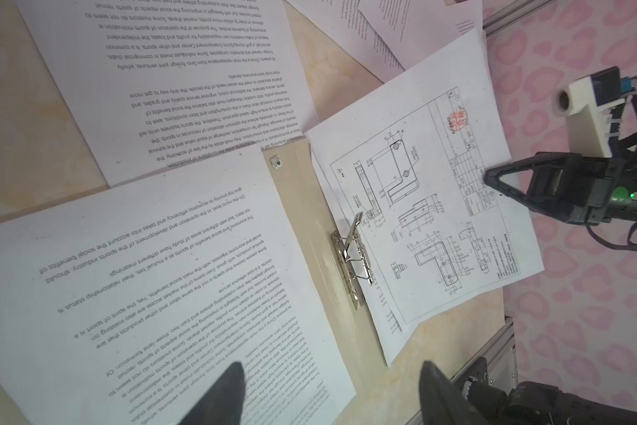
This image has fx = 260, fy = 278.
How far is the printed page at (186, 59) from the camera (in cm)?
22.5
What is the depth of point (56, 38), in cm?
17.0
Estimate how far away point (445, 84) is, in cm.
29.5
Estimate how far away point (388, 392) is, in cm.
37.0
